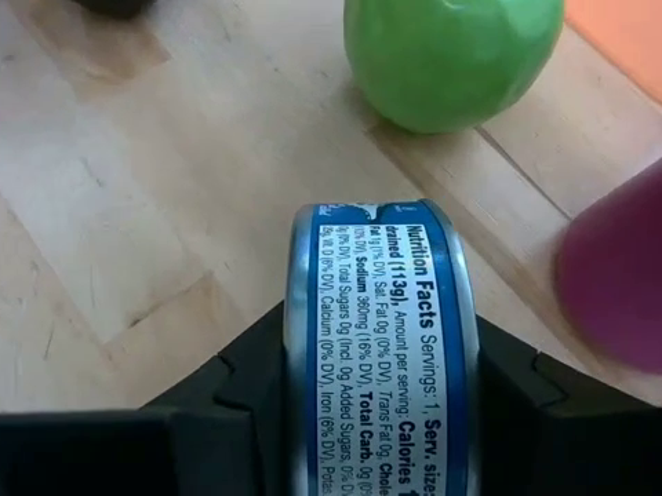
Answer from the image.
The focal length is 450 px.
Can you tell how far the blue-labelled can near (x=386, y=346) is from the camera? ~7.6cm
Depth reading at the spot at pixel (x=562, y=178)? ~20.0cm
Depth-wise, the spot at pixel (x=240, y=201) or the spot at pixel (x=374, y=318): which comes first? the spot at pixel (x=374, y=318)
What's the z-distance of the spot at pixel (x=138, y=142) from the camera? ~18.2cm
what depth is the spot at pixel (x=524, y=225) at ~18.9cm
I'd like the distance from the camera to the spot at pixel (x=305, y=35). ~21.2cm
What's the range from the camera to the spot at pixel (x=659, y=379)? ~17.2cm
